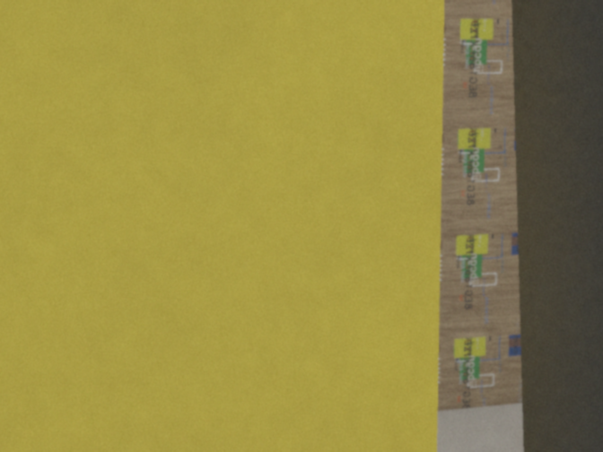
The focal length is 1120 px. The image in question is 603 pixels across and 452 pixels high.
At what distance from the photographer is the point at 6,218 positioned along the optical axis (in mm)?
333

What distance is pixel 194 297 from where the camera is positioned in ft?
1.15

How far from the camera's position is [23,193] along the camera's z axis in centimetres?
33.3

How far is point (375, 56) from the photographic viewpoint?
1.159 ft

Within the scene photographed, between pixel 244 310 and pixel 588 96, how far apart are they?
0.669 ft

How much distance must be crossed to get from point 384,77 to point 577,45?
155mm

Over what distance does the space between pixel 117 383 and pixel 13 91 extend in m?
0.10

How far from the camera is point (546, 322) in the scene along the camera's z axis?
19.96 inches

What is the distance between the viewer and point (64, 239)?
1.110 feet

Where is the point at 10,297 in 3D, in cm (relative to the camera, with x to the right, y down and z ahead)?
(-8.7, 2.1, 33.7)

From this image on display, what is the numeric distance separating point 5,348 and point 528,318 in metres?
0.27

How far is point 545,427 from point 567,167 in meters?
0.12

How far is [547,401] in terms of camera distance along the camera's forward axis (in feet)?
1.68

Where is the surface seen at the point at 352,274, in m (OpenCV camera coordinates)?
(0.016, 0.016, 0.363)

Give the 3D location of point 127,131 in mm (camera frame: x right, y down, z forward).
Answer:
(-52, -29, 338)

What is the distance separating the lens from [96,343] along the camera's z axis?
0.35m

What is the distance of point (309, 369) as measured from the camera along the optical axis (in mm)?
365
